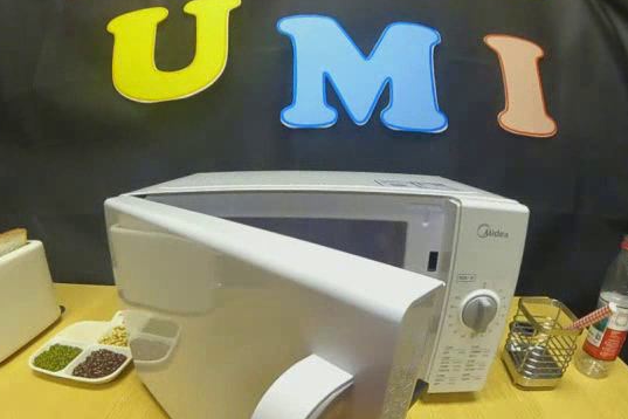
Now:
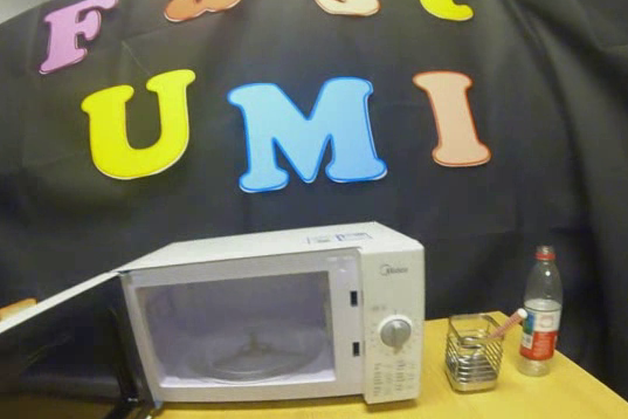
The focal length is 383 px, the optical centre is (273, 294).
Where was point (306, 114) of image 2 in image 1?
[365, 52]
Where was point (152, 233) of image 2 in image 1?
[170, 163]
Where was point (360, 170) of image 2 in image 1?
[419, 120]
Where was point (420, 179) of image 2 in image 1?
[480, 141]
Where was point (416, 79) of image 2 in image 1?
[487, 38]
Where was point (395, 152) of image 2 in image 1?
[458, 108]
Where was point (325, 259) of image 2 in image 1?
[407, 206]
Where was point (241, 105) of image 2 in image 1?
[291, 35]
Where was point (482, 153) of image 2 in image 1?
[549, 126]
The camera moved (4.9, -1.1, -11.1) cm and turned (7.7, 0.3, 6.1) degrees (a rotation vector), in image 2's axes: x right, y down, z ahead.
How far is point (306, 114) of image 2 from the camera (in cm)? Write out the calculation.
In image 1: (365, 52)
Lens distortion: too large to triangulate
Depth by eye: about 79.2 cm
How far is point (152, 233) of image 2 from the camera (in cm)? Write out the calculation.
In image 1: (170, 163)
Lens distortion: too large to triangulate
Depth by eye: about 88.4 cm
